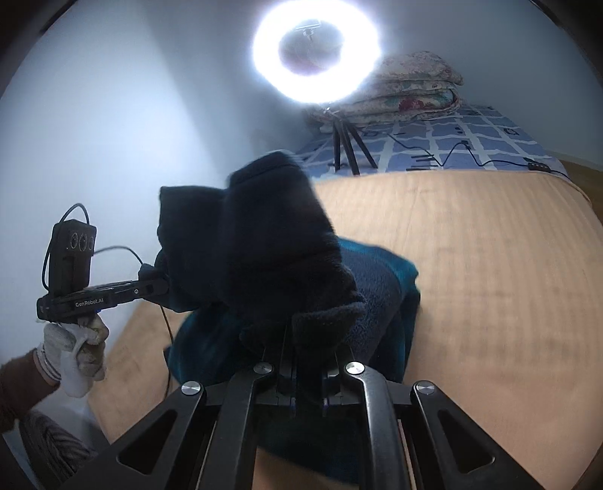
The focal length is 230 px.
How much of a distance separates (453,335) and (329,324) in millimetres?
201

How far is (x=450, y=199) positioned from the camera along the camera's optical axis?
33.5 centimetres

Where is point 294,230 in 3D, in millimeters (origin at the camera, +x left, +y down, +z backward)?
(2, -13, -100)

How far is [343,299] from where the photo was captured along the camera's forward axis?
0.101 m

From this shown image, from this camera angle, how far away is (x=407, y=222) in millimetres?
350

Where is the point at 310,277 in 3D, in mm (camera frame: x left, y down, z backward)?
(-5, 7, -103)

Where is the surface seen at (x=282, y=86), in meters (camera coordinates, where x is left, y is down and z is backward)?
(0.046, -0.440, -0.470)

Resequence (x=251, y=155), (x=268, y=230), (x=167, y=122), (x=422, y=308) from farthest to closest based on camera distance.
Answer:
(x=251, y=155), (x=167, y=122), (x=422, y=308), (x=268, y=230)

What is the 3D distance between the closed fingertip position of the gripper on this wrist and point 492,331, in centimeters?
22.1

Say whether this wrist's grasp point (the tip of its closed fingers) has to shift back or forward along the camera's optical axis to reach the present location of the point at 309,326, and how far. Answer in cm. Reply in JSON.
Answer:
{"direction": "back", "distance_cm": 4.0}

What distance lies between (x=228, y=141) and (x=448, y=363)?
851 millimetres

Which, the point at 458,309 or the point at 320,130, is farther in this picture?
the point at 320,130

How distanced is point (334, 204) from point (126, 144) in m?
0.594

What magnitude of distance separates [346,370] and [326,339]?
1.8cm

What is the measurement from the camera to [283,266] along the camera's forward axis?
0.339 ft

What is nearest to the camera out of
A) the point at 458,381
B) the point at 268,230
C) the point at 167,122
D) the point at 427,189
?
the point at 268,230

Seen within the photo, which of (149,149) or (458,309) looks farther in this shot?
(149,149)

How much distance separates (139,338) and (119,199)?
0.370 metres

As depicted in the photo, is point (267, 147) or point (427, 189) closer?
point (427, 189)

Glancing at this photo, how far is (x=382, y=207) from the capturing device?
40.2 centimetres

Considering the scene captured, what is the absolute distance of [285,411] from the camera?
6.6 centimetres

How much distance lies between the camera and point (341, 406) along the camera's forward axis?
6.4 centimetres

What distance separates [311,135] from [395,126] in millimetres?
448

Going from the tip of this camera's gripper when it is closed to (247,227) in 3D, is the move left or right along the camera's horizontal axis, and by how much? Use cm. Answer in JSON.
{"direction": "left", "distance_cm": 2.5}

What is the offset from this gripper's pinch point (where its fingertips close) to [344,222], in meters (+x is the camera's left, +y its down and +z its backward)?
(-0.079, -0.107, -0.286)

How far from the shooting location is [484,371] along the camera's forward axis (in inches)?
6.35

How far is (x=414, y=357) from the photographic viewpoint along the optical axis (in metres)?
0.208
